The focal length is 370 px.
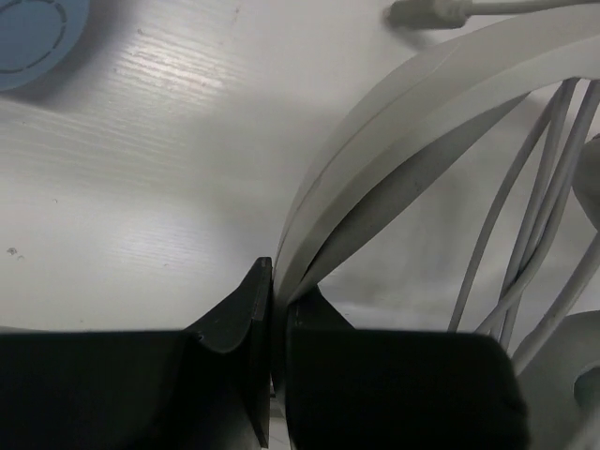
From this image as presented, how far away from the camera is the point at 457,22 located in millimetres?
195

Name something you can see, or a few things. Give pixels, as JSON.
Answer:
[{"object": "cable", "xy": [533, 202]}]

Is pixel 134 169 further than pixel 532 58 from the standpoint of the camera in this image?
Yes

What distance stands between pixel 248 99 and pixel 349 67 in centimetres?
5.5

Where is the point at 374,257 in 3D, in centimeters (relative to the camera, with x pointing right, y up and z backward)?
(4.6, -1.8, -22.8)

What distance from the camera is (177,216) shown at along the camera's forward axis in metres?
0.198

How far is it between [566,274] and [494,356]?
0.940 feet

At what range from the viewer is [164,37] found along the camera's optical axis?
0.565 feet

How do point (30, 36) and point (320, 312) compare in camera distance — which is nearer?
point (320, 312)

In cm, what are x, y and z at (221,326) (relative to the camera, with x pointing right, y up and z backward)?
(-1.7, -2.2, -8.1)

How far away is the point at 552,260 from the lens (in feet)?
0.835

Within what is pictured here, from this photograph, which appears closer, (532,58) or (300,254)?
(532,58)

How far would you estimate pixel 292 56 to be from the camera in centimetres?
18.5

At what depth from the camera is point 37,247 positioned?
0.189 m

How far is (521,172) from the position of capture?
0.229 metres

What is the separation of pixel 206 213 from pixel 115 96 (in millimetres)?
72

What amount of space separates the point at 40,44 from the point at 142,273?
0.116 meters

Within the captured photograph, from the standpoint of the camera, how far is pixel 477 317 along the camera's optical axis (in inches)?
10.14
